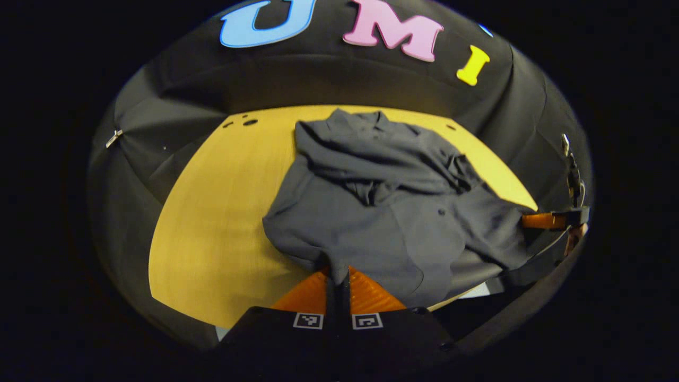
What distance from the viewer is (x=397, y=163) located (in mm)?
294

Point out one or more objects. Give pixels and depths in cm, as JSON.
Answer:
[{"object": "dark grey shirt", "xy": [387, 212], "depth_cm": 26.1}, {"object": "yellow wooden table", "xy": [212, 223], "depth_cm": 22.8}]

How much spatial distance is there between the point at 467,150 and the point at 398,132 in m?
0.315

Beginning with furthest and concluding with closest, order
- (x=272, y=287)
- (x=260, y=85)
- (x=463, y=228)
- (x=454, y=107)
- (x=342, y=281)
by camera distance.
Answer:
(x=454, y=107), (x=260, y=85), (x=463, y=228), (x=272, y=287), (x=342, y=281)

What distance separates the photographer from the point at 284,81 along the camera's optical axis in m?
0.455

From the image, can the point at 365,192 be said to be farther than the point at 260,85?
No

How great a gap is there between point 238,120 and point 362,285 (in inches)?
27.57

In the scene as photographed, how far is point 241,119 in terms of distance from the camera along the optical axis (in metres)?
0.516

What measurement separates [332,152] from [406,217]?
194 mm

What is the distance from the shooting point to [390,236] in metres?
0.232

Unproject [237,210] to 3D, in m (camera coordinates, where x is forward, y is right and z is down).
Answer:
(0.252, -0.172, 0.032)

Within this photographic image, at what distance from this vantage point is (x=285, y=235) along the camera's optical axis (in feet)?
0.705

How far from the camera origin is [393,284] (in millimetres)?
171

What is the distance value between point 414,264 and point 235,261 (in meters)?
0.251

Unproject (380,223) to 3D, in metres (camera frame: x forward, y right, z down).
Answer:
(0.247, 0.062, 0.049)

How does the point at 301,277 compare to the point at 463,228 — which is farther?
the point at 463,228

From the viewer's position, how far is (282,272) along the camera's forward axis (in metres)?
0.193

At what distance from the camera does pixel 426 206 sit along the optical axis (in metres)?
0.268
